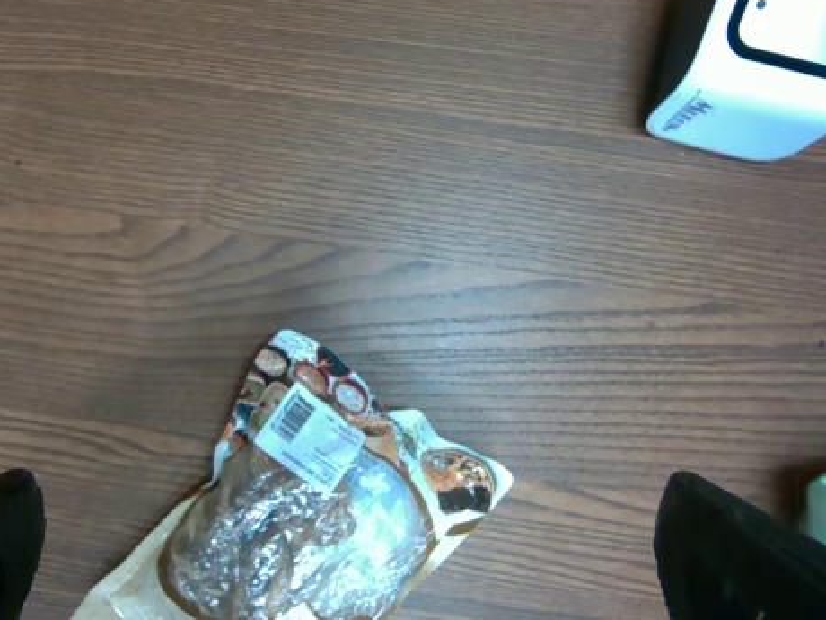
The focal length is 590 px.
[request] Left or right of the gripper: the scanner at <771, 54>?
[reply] Right
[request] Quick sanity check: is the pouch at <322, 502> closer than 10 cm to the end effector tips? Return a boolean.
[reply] False
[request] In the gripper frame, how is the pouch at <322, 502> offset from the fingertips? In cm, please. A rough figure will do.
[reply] Left 1 cm / down 16 cm / forward 16 cm
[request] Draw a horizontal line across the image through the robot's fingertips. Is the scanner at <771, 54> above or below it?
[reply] Above
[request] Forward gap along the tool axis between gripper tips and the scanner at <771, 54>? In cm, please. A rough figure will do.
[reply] 25 cm
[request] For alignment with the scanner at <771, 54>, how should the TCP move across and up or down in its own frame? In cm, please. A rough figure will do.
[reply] Right 22 cm / up 5 cm
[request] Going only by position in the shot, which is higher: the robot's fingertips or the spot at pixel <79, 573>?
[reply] The robot's fingertips
